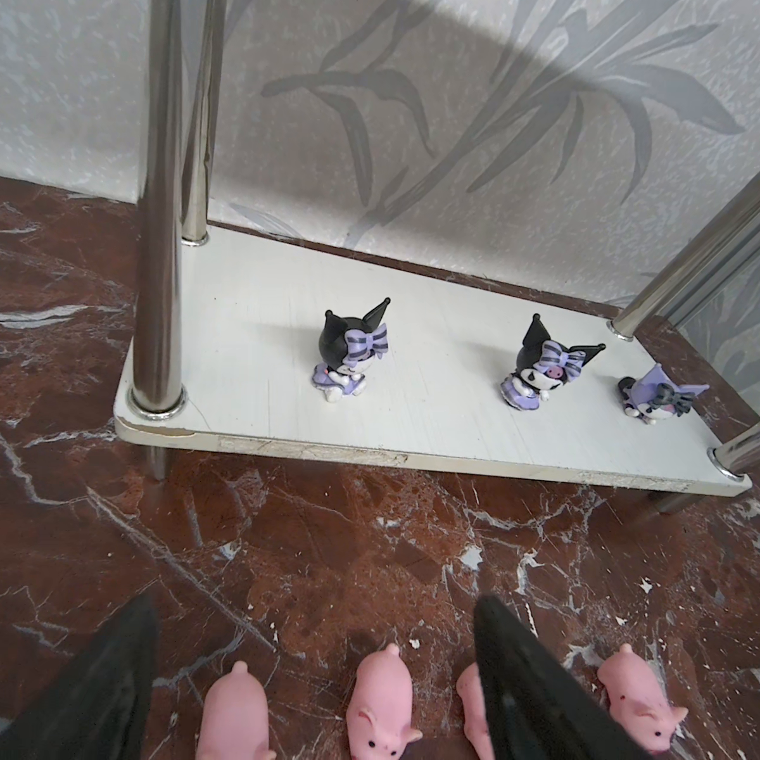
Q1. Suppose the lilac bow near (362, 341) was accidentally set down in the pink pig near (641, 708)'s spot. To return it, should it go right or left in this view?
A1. left

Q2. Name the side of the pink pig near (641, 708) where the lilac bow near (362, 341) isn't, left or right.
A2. right

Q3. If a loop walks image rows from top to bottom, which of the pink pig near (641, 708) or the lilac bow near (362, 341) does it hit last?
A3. the pink pig

